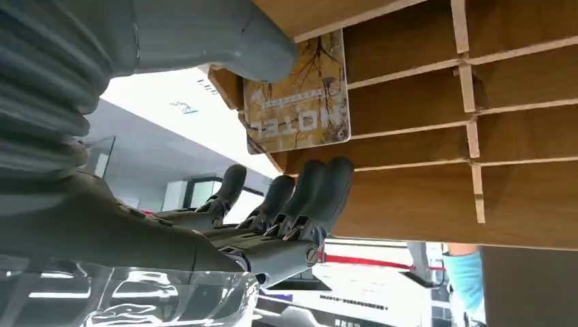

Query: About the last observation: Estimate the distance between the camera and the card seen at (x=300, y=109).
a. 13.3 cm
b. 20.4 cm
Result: a
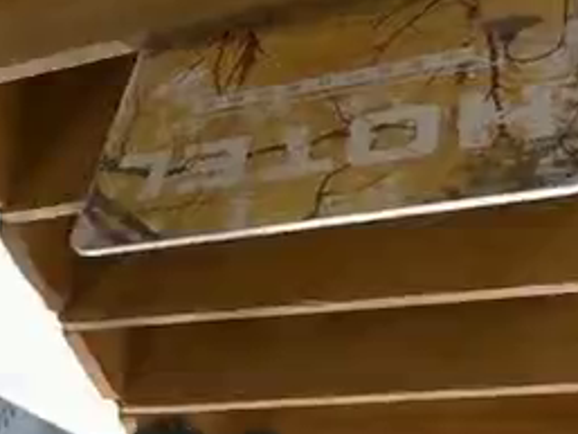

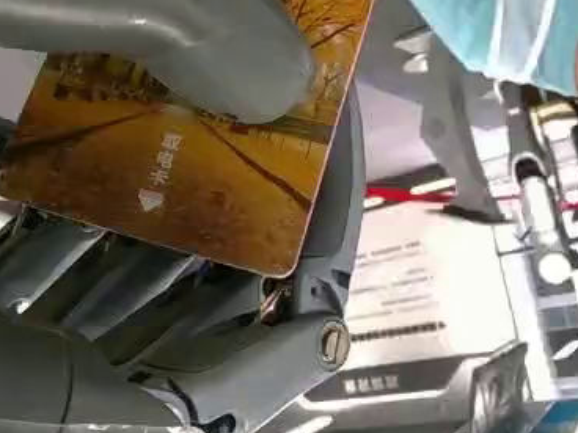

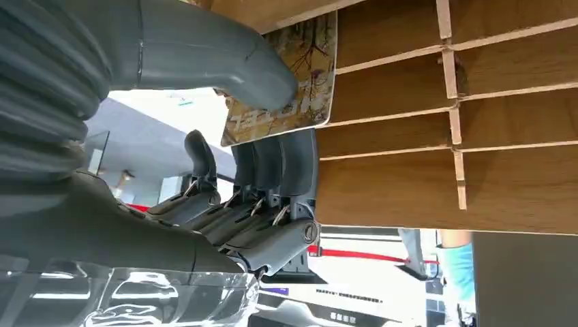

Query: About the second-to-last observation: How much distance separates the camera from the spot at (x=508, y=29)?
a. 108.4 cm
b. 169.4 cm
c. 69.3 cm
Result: c
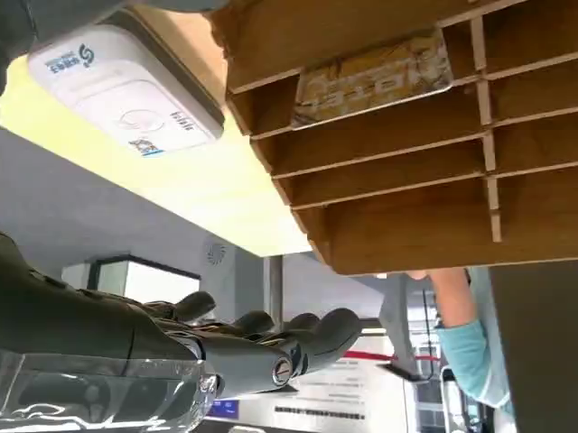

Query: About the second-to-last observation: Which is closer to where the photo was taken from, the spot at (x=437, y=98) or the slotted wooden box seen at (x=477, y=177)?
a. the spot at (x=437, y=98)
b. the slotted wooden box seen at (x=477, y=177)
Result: a
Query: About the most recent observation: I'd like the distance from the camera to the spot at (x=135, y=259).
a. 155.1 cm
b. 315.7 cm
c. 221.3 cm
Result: b
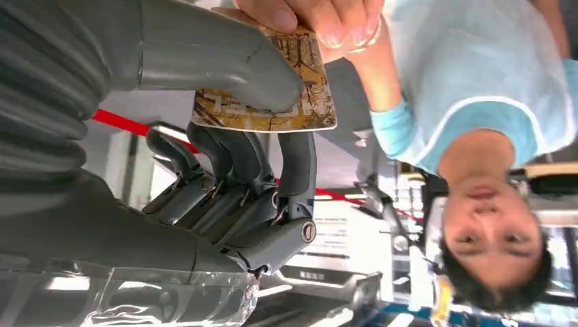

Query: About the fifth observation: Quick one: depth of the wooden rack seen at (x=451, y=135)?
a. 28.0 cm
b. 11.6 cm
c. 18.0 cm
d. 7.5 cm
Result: c
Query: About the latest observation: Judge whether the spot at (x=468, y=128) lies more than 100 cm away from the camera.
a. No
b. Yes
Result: a
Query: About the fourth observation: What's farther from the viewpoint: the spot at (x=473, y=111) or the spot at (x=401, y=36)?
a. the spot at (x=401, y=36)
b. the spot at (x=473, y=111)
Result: b
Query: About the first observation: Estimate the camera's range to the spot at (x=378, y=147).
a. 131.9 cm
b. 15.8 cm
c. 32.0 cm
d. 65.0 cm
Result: b
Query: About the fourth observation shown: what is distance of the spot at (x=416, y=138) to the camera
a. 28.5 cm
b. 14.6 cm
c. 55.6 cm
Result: b
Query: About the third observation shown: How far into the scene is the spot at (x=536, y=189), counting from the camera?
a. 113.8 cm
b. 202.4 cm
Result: b
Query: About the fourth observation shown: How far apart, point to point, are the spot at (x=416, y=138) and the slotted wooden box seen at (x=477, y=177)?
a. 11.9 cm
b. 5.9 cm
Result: b
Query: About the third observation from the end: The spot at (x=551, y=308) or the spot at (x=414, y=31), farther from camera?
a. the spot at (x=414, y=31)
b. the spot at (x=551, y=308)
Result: b
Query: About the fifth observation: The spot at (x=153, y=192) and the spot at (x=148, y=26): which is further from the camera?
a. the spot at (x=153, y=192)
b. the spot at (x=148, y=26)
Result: a
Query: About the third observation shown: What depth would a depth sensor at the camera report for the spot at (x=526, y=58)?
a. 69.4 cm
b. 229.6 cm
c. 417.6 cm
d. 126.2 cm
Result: a
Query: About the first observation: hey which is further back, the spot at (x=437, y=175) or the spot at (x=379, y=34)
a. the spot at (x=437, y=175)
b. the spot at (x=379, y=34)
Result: a
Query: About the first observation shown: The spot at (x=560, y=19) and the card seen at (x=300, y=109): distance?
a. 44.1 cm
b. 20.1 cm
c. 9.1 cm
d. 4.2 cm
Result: c
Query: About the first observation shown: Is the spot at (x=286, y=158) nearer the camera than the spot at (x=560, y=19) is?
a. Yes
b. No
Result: b
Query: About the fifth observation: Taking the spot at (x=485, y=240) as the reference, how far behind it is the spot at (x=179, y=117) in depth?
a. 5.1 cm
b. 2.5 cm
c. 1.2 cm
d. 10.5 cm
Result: a
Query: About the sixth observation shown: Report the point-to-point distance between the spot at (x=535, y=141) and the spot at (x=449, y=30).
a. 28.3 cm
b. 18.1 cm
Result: a
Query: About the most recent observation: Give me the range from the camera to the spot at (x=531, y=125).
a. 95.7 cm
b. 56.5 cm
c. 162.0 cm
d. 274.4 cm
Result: b
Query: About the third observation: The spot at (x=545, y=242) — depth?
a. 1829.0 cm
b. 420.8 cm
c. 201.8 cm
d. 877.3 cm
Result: c
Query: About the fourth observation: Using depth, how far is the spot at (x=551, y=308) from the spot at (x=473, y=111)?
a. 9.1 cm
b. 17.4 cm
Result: b
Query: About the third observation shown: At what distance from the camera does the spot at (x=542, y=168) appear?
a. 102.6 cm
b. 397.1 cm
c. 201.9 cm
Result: c
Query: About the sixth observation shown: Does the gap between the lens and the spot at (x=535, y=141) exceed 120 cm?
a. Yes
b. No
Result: b
